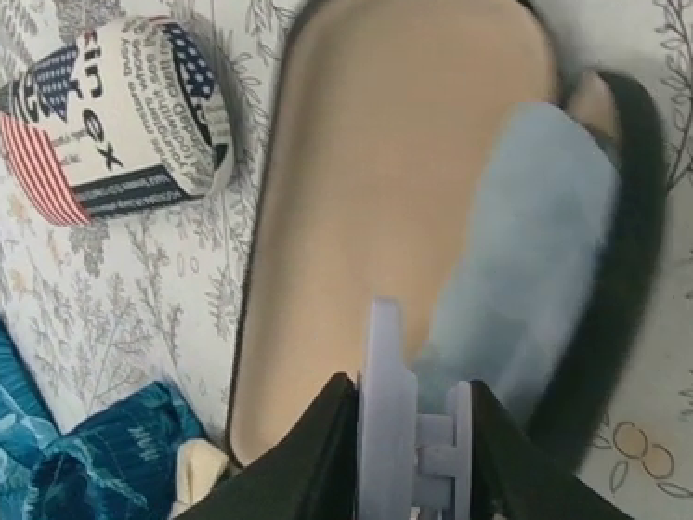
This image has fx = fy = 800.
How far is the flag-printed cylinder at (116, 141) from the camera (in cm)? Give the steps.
Actual span ~ 5.7 cm
Edges: (83, 34), (137, 209)
Apparent span = sqrt((137 - 83)**2 + (209 - 34)**2) = 183 px
Depth = focal length * actual span / apparent span = 800 * 5.7 / 183 = 24.9 cm
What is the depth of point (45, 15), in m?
0.341
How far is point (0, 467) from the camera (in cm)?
51.7
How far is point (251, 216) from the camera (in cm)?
27.5
